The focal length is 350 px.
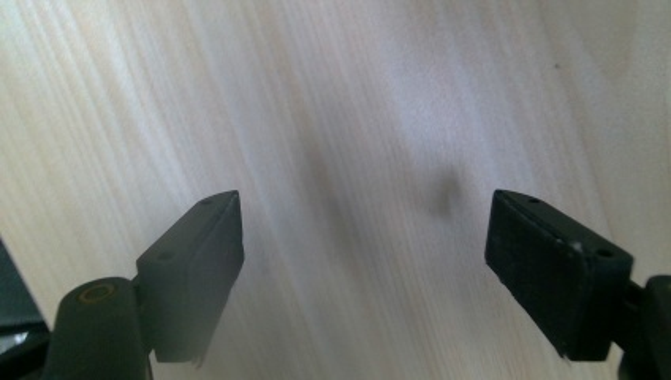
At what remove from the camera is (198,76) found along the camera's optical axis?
4.85 inches

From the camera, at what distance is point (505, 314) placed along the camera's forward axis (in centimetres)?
14.0

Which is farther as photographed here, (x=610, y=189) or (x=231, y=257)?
(x=610, y=189)

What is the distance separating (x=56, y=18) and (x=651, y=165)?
22.0cm

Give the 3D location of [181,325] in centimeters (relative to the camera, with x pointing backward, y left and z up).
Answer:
(-6.7, 3.0, -2.7)

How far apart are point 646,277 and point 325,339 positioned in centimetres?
12.8

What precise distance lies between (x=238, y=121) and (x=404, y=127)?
0.060 metres

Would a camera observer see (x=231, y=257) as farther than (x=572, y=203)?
No

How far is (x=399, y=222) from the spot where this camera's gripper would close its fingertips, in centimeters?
2.5

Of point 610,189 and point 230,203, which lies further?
point 610,189

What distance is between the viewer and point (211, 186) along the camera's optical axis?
0.430ft

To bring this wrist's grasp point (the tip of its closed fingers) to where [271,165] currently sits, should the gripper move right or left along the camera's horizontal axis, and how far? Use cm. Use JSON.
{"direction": "left", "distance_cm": 3.3}

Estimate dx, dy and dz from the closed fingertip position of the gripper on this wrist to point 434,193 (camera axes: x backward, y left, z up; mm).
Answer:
(-17, -28, 5)

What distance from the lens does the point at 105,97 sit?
0.126 metres

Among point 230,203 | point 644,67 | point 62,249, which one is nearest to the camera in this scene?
point 230,203

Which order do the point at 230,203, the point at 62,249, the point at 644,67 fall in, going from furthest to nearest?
1. the point at 62,249
2. the point at 644,67
3. the point at 230,203

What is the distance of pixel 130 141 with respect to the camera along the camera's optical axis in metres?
0.129

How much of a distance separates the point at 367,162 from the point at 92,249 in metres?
0.116

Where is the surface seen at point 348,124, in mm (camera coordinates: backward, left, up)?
(-124, -5, 23)

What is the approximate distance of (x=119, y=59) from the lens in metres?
0.124

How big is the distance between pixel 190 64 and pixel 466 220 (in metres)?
0.117

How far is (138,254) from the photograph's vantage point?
0.138 metres

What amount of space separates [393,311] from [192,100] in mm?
112

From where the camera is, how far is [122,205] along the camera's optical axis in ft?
0.441

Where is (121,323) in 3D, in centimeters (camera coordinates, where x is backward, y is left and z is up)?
(-5.6, 3.5, -2.2)

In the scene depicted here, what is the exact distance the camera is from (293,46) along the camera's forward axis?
12.0cm

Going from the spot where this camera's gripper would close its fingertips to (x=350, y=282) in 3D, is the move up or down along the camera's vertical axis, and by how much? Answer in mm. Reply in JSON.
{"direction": "down", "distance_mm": 30}
